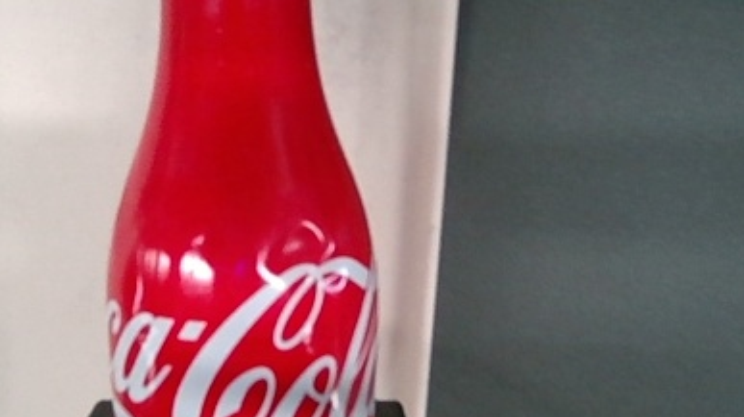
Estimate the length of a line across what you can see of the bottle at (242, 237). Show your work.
Physical size ≈ 4.5 cm
Edges: (114, 237), (370, 237)
Size in the image = 370 - 114 = 256 px
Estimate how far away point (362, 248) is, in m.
0.13
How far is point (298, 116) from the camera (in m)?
0.13
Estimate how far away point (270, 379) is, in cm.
12.0
